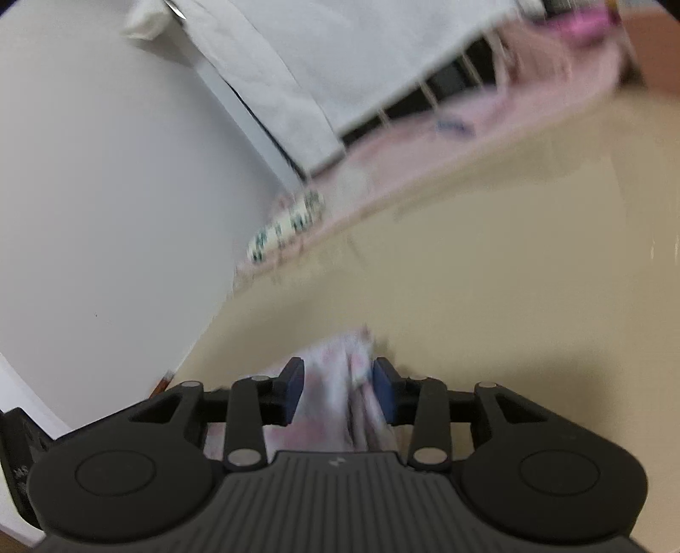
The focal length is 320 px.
| depth reading for the spot at column 246, row 500 | 4.3 cm |
| lens-to-spot at column 108, row 348 distance | 40.3 cm |
| spatial distance the spot at column 477, row 109 to the spot at column 207, row 80 | 82.1 cm |
| farther of the spot at column 324, row 98 and the spot at column 259, row 182 | the spot at column 259, row 182 |
| the spot at column 226, row 352/the spot at column 477, row 109 closer to camera | the spot at column 226, row 352 |
| the spot at column 207, row 80 z-depth | 80.1 cm |
| dist the spot at column 108, row 348 to the spot at column 246, row 500 | 50.4 cm |
